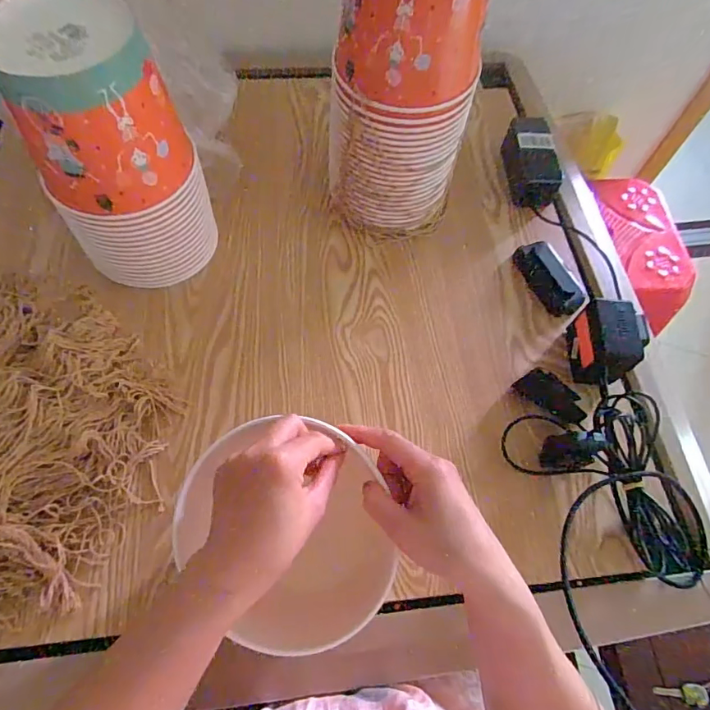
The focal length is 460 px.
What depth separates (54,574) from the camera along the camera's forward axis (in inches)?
16.10

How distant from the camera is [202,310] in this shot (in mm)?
574

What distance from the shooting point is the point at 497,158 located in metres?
0.75

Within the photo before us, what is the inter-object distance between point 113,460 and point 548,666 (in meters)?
0.42

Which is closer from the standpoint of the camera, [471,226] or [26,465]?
[26,465]

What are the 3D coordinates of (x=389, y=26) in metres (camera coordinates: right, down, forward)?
(0.031, -0.301, 0.451)

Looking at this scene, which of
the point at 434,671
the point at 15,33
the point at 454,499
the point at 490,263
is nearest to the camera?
the point at 454,499

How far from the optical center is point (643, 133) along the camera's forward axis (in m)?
1.24

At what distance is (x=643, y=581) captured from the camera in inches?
18.15

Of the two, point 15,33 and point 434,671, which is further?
point 434,671

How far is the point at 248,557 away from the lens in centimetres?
28.1

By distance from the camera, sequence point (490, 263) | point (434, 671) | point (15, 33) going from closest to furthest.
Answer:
point (15, 33)
point (434, 671)
point (490, 263)

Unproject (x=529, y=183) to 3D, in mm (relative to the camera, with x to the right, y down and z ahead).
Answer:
(247, -242, 687)

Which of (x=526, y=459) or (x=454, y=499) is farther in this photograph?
(x=526, y=459)

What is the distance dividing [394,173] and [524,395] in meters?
0.30

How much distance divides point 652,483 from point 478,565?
323 mm

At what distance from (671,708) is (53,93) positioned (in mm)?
1093

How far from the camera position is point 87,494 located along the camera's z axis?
0.44m

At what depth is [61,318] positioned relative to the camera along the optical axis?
20.65 inches

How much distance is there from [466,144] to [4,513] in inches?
30.15

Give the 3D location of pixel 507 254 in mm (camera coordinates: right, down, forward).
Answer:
(207, -134, 649)

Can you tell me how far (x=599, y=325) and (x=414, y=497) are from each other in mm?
341

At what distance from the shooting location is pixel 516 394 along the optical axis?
53.7 cm
